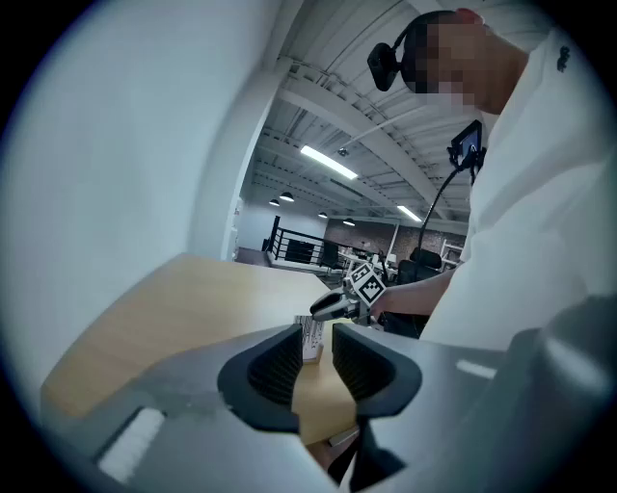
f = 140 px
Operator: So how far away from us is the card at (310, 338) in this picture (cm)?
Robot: 36.7 centimeters
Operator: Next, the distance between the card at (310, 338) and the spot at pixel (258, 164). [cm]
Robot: 557.2 centimeters
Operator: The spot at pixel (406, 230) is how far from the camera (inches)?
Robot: 173.2 inches
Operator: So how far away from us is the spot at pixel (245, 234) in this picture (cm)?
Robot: 492.4 centimeters
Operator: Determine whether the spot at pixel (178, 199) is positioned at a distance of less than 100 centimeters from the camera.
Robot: Yes
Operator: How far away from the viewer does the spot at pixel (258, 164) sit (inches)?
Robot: 177.1 inches
